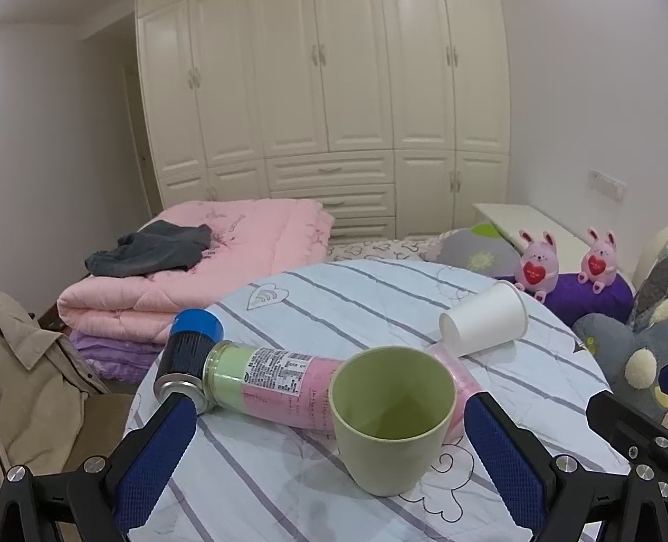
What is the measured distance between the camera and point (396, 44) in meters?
1.545

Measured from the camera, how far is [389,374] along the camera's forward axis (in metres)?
0.209

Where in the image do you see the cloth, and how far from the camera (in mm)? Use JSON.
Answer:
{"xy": [308, 524], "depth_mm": 179}

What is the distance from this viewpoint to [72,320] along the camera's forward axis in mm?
889

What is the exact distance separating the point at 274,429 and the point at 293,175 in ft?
6.018

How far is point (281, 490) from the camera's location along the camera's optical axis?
0.206 meters

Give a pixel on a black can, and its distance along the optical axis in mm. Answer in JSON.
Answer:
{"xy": [189, 350], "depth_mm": 284}

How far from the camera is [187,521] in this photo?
0.568 ft

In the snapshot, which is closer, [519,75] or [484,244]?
[484,244]

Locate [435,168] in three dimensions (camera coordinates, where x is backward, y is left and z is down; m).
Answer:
(-1.886, -0.623, -0.644)

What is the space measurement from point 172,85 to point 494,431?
2.262 m

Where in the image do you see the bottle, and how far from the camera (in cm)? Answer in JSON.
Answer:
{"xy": [277, 384], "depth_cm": 24.0}

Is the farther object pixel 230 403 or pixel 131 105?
pixel 131 105

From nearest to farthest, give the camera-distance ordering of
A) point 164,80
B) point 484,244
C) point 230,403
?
point 230,403, point 484,244, point 164,80

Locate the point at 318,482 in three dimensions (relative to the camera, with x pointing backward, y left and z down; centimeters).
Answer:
(-21.2, 1.2, 16.2)

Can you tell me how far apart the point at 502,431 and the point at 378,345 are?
0.936 feet

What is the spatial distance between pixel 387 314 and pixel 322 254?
0.832m

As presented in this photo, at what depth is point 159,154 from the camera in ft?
6.071

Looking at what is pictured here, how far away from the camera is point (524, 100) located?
1.488 metres

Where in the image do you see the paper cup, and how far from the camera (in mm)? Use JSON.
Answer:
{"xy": [485, 318], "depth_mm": 307}

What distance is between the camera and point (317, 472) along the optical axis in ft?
0.723
